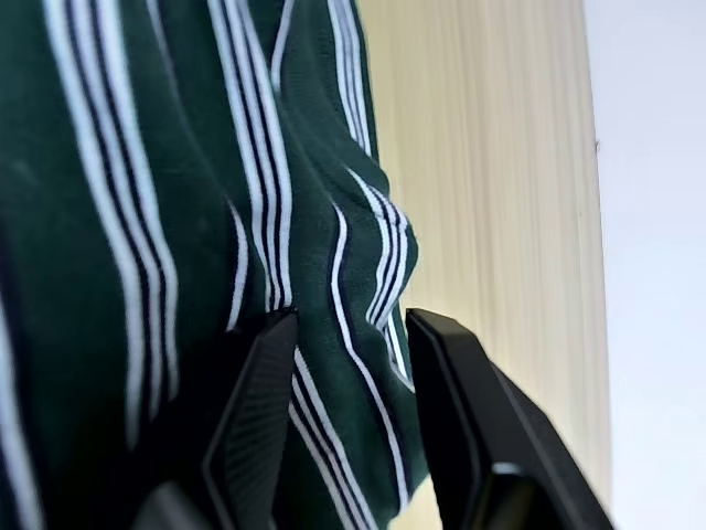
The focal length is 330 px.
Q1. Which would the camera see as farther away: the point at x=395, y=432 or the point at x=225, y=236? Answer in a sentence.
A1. It would be the point at x=395, y=432.

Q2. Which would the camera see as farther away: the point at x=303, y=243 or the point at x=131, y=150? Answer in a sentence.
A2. It would be the point at x=303, y=243.

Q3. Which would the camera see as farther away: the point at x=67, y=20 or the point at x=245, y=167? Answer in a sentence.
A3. It would be the point at x=245, y=167.

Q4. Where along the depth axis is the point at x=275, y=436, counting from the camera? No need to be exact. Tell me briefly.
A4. Close to 8 cm.

